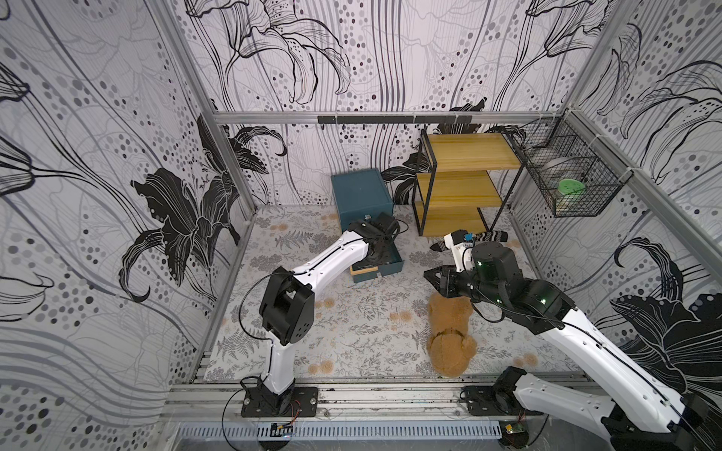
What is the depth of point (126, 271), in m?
0.64
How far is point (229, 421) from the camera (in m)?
0.73
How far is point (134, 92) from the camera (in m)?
0.65
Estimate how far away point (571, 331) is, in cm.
42.7
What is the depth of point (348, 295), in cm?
96.0
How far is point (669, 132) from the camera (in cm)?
62.6
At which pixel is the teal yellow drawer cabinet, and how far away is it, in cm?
(357, 198), 95.7 cm
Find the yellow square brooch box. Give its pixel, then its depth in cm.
(355, 269), 89.7 cm
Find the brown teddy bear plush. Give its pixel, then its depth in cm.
(451, 347), 75.6 cm
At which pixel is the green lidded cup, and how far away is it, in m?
(566, 186), 0.809 m
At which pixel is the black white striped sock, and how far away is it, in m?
(498, 236), 1.103 m
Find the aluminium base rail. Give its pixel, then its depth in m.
(187, 400), 0.772 m
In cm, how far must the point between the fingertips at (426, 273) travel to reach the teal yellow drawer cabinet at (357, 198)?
39.6
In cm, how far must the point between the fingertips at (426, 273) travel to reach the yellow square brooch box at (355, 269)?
28.3
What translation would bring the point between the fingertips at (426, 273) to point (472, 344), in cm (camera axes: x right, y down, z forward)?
13.9, 20.0, 6.0
